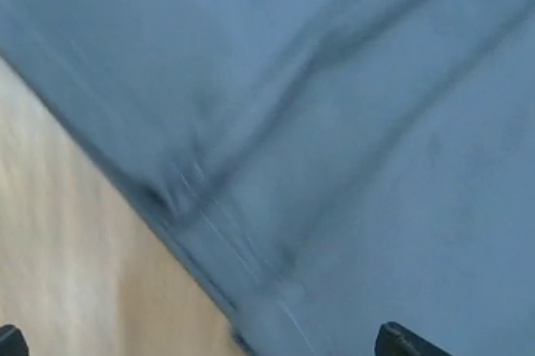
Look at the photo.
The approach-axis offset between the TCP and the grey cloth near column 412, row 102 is 9.3 cm.
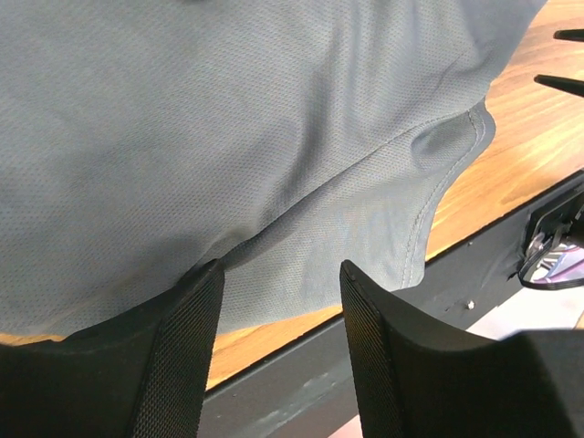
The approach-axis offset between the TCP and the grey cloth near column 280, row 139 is 3.6 cm.
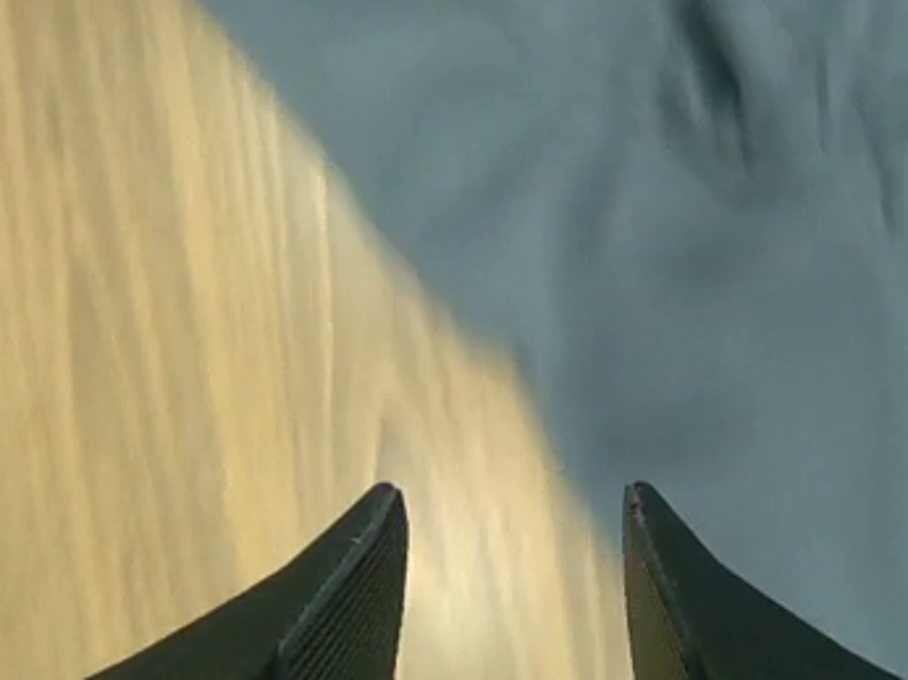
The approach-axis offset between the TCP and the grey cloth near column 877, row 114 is 10.3 cm.
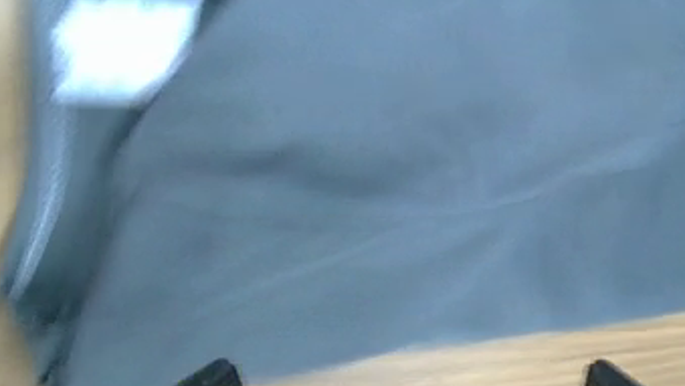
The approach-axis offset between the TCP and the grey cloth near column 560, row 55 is 17.0 cm.
